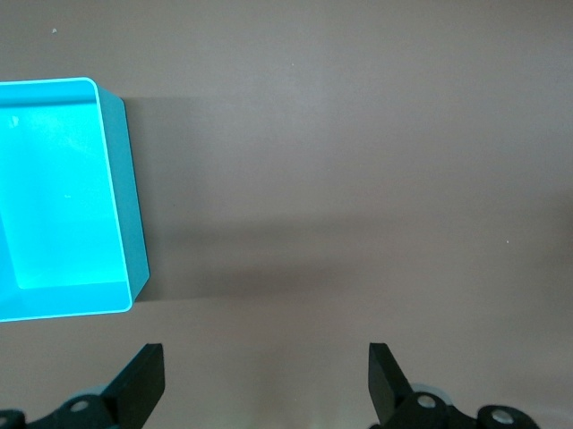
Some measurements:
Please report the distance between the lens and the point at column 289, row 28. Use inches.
20.4 in or so.
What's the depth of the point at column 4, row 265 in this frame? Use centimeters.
Maybe 56.5 cm.
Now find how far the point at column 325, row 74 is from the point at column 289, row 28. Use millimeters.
I'd say 86 mm.
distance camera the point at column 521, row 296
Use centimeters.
About 62.5 cm.
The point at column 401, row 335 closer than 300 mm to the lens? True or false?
false
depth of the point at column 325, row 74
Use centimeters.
That's 53.5 cm.
